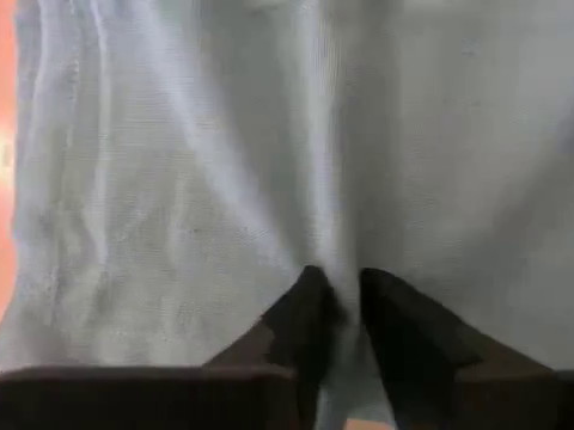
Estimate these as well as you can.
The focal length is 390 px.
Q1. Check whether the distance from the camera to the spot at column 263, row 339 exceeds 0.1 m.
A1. no

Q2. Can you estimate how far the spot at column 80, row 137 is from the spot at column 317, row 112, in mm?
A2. 70

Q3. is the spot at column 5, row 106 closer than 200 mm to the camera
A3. yes

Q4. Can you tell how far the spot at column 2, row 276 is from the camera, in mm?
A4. 118

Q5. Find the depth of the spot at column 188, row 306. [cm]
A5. 10.7

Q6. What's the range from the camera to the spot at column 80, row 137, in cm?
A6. 11.6

